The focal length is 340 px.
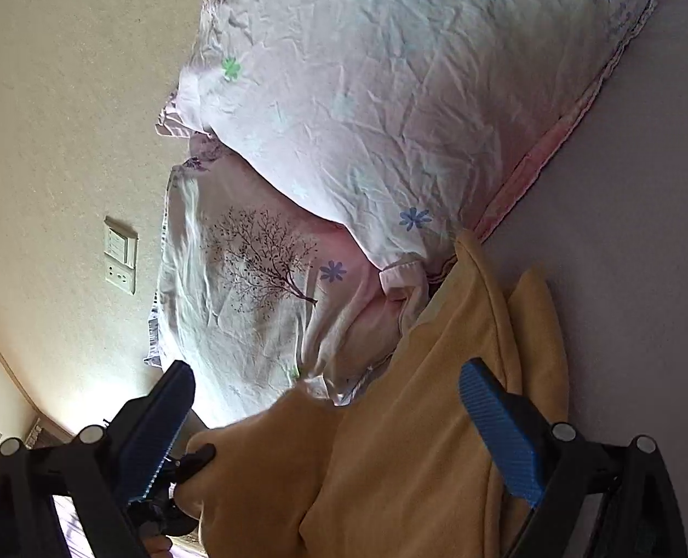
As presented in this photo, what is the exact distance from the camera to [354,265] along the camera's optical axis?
36.0 cm

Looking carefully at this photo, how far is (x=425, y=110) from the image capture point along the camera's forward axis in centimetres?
20.2

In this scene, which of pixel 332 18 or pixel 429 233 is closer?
pixel 332 18

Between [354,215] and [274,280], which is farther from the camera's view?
[274,280]

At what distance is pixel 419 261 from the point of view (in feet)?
1.007

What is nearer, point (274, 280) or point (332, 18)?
point (332, 18)

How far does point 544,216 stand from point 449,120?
98 mm

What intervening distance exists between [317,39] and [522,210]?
0.204m

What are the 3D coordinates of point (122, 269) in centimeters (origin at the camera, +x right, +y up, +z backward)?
(-46.4, 1.8, -59.8)

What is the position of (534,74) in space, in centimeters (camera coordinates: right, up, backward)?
(13.2, 13.7, -17.1)

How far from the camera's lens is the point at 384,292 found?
14.28 inches

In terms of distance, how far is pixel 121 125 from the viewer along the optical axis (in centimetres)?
40.9

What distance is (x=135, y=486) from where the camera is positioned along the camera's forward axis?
60 millimetres

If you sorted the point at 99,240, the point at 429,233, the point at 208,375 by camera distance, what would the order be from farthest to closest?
the point at 99,240 > the point at 208,375 > the point at 429,233

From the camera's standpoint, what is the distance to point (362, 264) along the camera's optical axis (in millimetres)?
361

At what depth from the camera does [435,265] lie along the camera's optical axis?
0.312 metres

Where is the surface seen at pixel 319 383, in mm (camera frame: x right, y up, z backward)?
(-30, -130, -404)

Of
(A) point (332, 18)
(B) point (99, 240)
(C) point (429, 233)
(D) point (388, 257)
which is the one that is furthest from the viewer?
(B) point (99, 240)

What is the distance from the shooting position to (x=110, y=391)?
99.9cm

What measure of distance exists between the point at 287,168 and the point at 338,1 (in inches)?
5.97

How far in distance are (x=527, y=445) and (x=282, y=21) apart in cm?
27.2

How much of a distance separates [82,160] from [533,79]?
0.674 m

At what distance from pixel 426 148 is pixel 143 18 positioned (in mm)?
436
